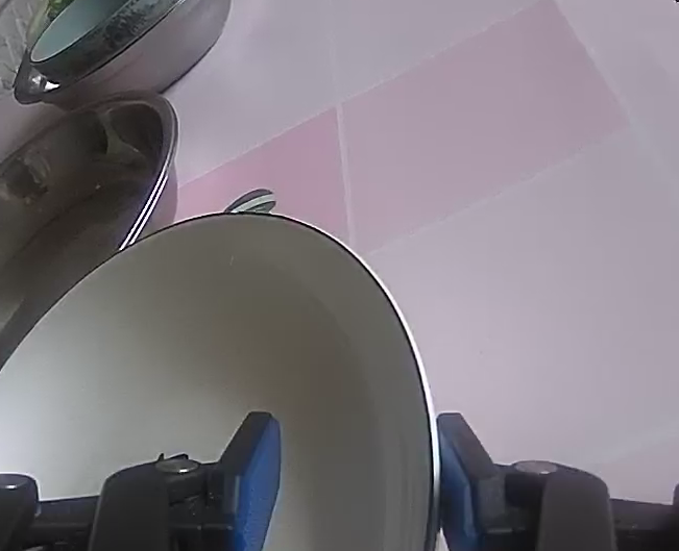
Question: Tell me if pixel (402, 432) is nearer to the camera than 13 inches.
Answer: Yes

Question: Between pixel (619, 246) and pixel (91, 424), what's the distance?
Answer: 6.1 inches

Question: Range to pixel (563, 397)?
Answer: 7.3 inches

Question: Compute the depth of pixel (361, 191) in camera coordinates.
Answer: 11.1 inches

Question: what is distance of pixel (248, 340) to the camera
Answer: 7.5 inches

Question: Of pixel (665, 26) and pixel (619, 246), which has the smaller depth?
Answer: Pixel (619, 246)

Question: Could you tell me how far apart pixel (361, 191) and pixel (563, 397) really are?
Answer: 4.9 inches

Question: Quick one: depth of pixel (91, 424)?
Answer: 8.2 inches

